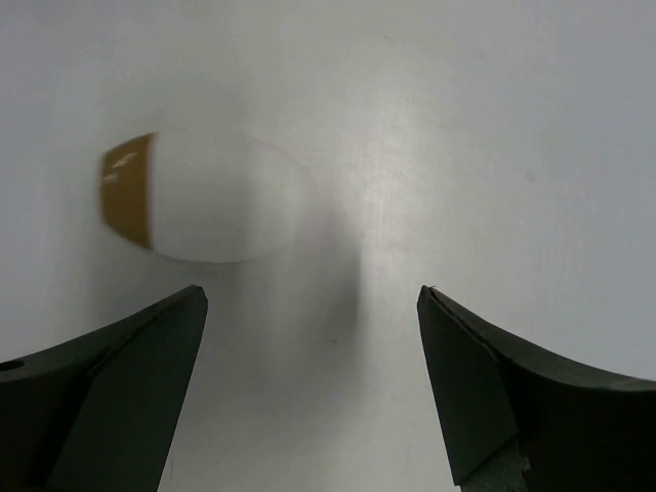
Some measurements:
1. Can you tell how far the point at (561, 258) is from the camera?
a) 9 inches b) 4 inches c) 6 inches
a
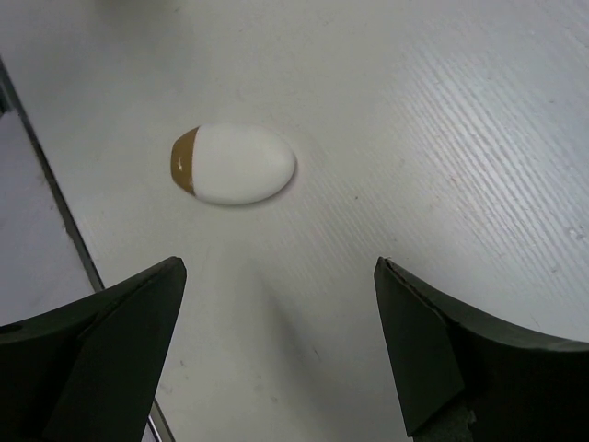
2. Can you tell how far the point at (571, 139) is from the camera?
a) 30 inches b) 15 inches c) 8 inches
c
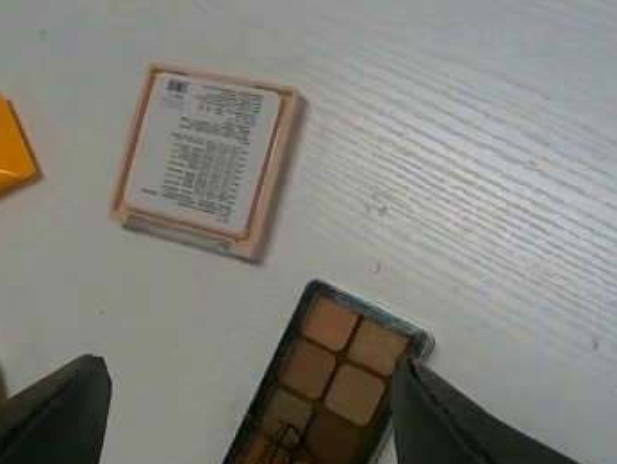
3. Can you tell how far the point at (514, 397) is from the camera?
a) 20 inches b) 84 inches c) 41 inches d) 10 inches
d
